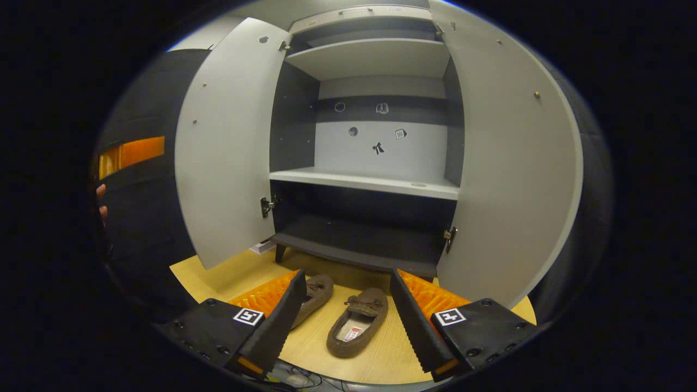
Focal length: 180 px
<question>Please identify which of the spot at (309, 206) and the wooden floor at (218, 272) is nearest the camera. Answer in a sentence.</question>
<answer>In the depth comparison of the spot at (309, 206) and the wooden floor at (218, 272), the closer one is the wooden floor at (218, 272).</answer>
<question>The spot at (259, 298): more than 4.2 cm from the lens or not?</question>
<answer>yes</answer>
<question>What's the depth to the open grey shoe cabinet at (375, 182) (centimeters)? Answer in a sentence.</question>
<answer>The distance between the lens and the open grey shoe cabinet at (375, 182) is 35.0 cm.</answer>
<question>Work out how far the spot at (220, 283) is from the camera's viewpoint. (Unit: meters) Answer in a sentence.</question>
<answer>From where the picture was taken, the spot at (220, 283) is about 0.341 m away.</answer>
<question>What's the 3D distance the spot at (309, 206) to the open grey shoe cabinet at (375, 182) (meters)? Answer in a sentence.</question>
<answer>The direct distance between the spot at (309, 206) and the open grey shoe cabinet at (375, 182) works out to 0.381 m.</answer>
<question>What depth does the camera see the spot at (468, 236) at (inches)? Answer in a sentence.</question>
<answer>Measured from the camera, the spot at (468, 236) is 8.7 in away.</answer>
